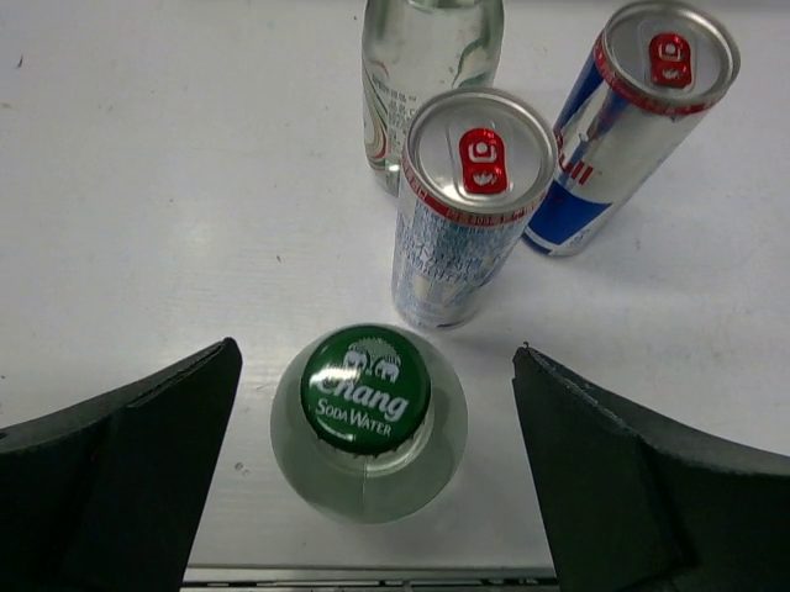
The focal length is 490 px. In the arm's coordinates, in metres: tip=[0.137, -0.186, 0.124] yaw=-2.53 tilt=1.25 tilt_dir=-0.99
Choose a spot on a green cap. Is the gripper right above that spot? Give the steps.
Green cap: pixel (365, 381)
Where the gripper would land: (365, 410)
Offset right in the image: about -0.003 m
Offset up in the image: about -0.018 m, ignoring height (the point only appears above the landing spot because of the viewpoint)
Image right, in the arm's axes = (cos(yaw), sin(yaw)) = (cos(-2.53), sin(-2.53)) = (-0.819, -0.574)
Image up, in the arm's axes = (-sin(yaw), cos(yaw)) = (0.574, -0.819)
Move = offset right * image right + offset up * image up = -0.003 * (-0.819, -0.574) + (-0.018) * (0.574, -0.819) = (-0.008, 0.016) m
Target = tip + move = (0.137, -0.186) + (-0.008, 0.016) = (0.129, -0.170) m
Length of the move = sqrt((-0.008)^2 + 0.016^2) = 0.018 m
Lined up (within 0.02 m)? 0.018 < 0.02, so yes
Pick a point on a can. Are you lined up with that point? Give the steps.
Can: pixel (662, 64)
Where the gripper would land: (365, 410)
Offset right in the image: about 0.104 m
Offset up in the image: about 0.109 m
Image right, in the arm's axes = (cos(yaw), sin(yaw)) = (cos(-2.53), sin(-2.53)) = (-0.819, -0.574)
Image up, in the arm's axes = (-sin(yaw), cos(yaw)) = (0.574, -0.819)
Move = offset right * image right + offset up * image up = 0.104 * (-0.819, -0.574) + 0.109 * (0.574, -0.819) = (-0.023, -0.149) m
Target = tip + move = (0.137, -0.186) + (-0.023, -0.149) = (0.114, -0.335) m
Length of the move = sqrt((-0.023)^2 + (-0.149)^2) = 0.151 m
Lined up (within 0.02 m)? 0.151 >= 0.02, so no
